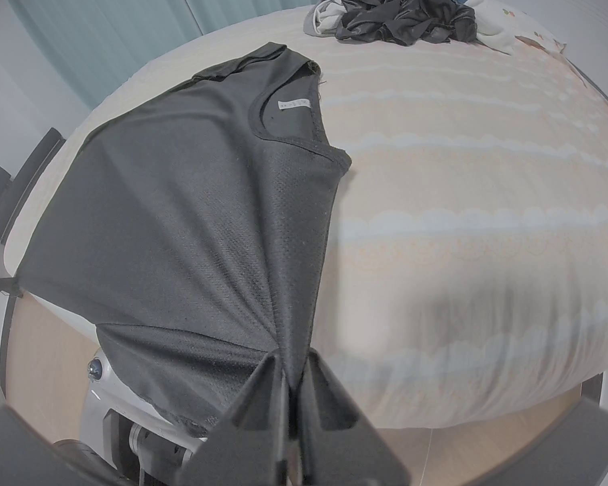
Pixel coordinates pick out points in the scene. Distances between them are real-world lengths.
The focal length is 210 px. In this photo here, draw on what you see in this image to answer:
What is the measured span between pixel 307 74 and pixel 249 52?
25.5 centimetres

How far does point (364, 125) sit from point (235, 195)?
125 millimetres

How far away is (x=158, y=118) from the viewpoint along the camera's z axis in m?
0.232

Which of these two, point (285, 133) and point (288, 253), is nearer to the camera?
point (288, 253)

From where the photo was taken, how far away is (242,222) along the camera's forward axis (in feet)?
0.433

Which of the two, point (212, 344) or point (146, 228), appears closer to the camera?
point (212, 344)

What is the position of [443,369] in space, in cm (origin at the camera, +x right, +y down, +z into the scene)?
(7.2, 6.3, 8.6)

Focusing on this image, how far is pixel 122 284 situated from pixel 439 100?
1.134 feet

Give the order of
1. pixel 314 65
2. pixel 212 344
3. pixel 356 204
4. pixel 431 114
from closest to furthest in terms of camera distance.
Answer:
pixel 212 344 < pixel 356 204 < pixel 431 114 < pixel 314 65

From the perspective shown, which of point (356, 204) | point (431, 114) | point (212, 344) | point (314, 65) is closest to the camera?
point (212, 344)

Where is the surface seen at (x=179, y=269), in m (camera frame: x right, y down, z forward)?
(-0.086, 0.019, 0.129)

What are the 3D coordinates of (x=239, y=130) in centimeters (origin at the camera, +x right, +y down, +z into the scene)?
(-5.9, -10.6, 17.6)

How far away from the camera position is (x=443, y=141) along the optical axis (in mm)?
144

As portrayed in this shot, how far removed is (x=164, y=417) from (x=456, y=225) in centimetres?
23.6

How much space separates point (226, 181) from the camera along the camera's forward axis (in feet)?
0.498

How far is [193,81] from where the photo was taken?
0.270 meters

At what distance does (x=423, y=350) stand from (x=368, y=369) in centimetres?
2.9

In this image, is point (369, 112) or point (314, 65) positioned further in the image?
point (314, 65)

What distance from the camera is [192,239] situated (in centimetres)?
13.5

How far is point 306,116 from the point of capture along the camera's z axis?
17.1 cm

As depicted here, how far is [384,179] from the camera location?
0.448 feet

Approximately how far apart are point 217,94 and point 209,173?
155mm

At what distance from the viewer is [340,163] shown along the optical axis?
0.136 meters
